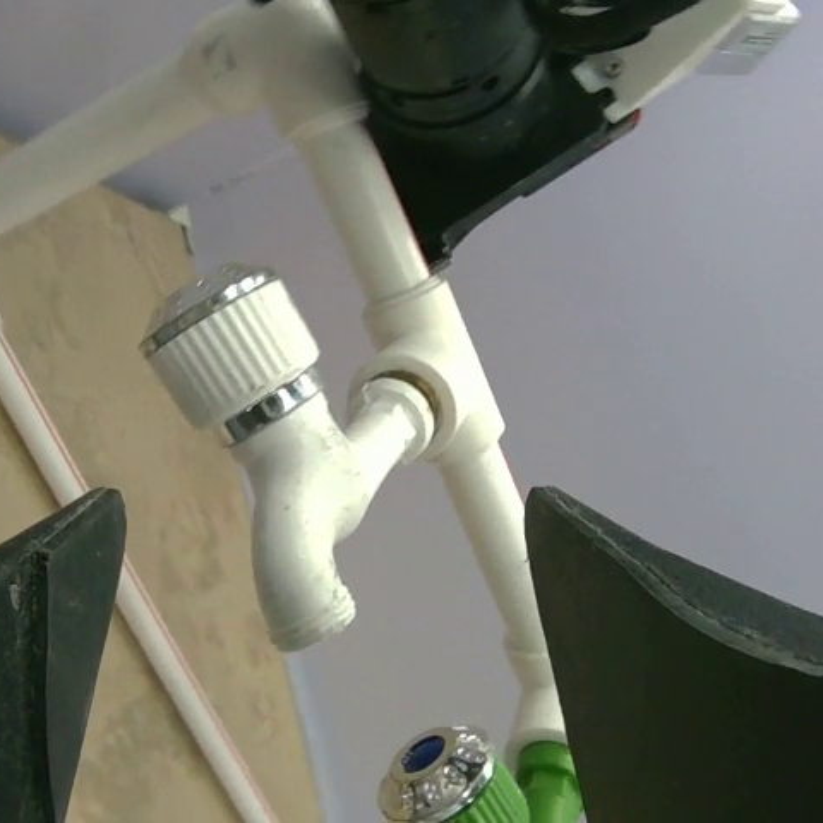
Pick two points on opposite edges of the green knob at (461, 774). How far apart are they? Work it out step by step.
True size: about 3.7 cm
Opposite edges: (386, 774), (511, 774)
Size in pixels = 511 - 386 = 125 px
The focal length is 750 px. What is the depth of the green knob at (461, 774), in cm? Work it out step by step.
Distance from the camera = focal length * true size / size in pixels = 750 * 3.7 / 125 = 22.2 cm
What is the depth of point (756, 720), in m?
0.069
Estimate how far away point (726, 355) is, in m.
0.669
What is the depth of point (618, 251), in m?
0.721
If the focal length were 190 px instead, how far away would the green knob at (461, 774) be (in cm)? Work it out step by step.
Distance from the camera = focal length * true size / size in pixels = 190 * 3.7 / 125 = 5.6 cm
